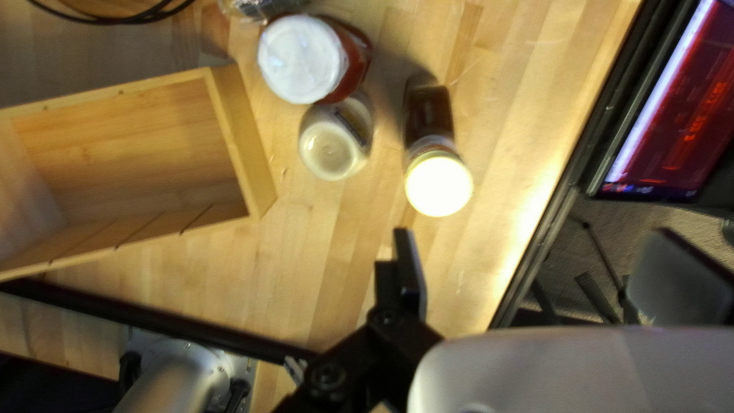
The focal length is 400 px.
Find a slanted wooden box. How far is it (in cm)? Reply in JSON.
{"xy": [133, 162], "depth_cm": 44.0}
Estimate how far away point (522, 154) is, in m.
0.407
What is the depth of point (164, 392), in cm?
47.2
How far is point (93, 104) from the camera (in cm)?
41.4
